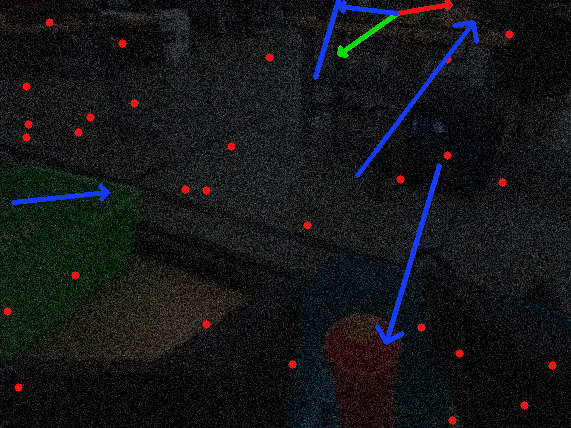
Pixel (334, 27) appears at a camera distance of 2.2 m.
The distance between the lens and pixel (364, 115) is 2.6 m.
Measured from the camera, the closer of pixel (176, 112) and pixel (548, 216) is pixel (548, 216).
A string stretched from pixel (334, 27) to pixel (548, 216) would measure 1.6 m.
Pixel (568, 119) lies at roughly 3.1 m from the camera.
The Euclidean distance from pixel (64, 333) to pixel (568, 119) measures 3.9 m.
